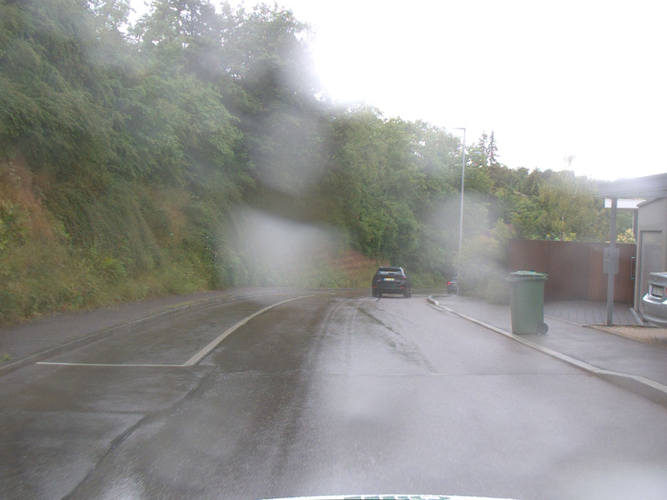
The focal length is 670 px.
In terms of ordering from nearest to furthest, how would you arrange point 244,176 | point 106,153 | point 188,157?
1. point 106,153
2. point 188,157
3. point 244,176

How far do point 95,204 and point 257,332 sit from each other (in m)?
8.01

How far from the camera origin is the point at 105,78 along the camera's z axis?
1916 centimetres

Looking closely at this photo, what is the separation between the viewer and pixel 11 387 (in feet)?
23.1

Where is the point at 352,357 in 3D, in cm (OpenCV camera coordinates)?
(26, 140, 920)

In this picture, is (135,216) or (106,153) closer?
(106,153)

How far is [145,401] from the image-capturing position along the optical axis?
635cm

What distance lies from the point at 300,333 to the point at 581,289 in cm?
1222

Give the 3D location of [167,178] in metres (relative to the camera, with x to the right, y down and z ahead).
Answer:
(-6.27, -2.57, 25.71)

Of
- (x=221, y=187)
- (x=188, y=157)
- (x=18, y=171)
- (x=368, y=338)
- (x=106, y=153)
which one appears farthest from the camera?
(x=221, y=187)

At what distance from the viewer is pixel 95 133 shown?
17.3 metres

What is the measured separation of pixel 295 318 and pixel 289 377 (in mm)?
7470

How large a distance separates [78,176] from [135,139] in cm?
469

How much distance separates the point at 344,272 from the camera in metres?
54.0

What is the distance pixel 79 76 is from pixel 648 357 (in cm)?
1580

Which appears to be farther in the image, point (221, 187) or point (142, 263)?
point (221, 187)

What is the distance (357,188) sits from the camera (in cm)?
5784

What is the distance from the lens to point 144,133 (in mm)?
23067

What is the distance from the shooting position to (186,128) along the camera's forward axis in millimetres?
27863

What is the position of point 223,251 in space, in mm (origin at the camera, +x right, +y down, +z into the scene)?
(-4744, 37, 29234)

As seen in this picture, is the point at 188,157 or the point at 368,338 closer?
the point at 368,338

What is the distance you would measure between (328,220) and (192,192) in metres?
27.2

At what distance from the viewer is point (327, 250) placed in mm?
54096
